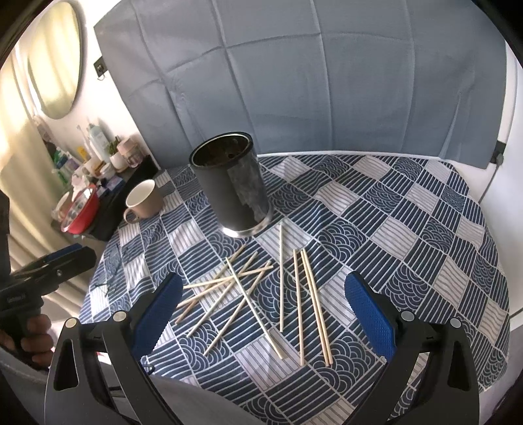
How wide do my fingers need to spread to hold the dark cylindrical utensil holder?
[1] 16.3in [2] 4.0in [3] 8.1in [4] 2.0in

[2] 4.0in

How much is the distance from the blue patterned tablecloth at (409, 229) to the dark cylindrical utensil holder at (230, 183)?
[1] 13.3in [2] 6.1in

[1] 13.3in

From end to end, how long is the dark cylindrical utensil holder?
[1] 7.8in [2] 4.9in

[1] 7.8in

